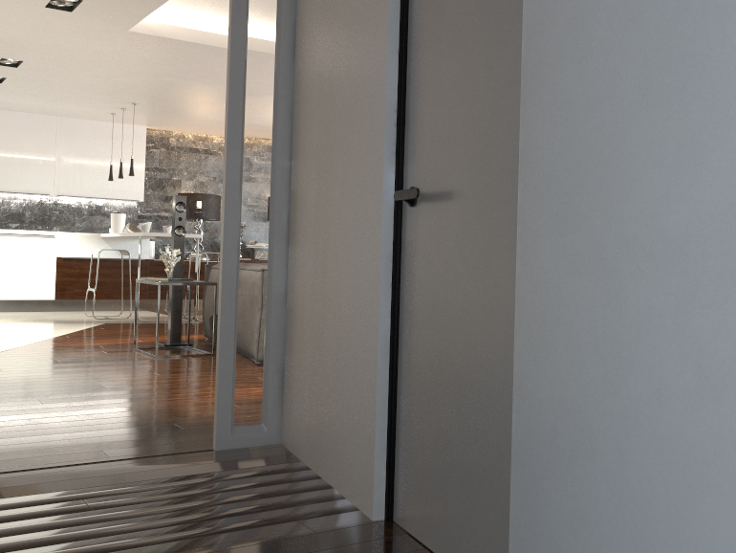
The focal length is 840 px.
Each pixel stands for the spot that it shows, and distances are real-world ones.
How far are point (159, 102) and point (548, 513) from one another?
363 inches

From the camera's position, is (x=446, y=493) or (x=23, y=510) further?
(x=23, y=510)

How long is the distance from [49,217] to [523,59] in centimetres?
1100

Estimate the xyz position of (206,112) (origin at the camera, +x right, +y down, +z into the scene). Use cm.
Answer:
(-195, -200, 1035)

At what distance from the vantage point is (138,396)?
15.4 ft

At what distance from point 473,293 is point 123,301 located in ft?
32.5

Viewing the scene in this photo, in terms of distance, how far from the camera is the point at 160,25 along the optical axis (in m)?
6.78

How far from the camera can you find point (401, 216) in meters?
2.52

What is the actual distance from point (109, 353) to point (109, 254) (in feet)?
15.9

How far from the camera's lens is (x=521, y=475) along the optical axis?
4.59ft

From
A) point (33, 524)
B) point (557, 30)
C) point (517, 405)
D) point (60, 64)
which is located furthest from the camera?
point (60, 64)

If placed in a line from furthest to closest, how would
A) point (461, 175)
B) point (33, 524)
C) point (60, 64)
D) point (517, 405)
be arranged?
point (60, 64), point (33, 524), point (461, 175), point (517, 405)

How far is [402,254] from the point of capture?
251cm

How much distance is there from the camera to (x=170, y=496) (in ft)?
9.19

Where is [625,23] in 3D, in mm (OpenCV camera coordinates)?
(364, -358, 1150)

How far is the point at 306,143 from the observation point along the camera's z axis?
334 cm

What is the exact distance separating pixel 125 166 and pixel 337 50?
30.2ft

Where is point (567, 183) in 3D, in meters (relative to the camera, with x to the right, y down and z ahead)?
(0.31, -0.14, 1.28)

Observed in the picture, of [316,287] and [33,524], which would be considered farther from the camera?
[316,287]

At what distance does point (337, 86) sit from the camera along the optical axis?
9.76ft

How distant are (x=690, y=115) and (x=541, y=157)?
0.35 meters

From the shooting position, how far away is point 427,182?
2.36 metres

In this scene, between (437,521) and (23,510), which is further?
(23,510)
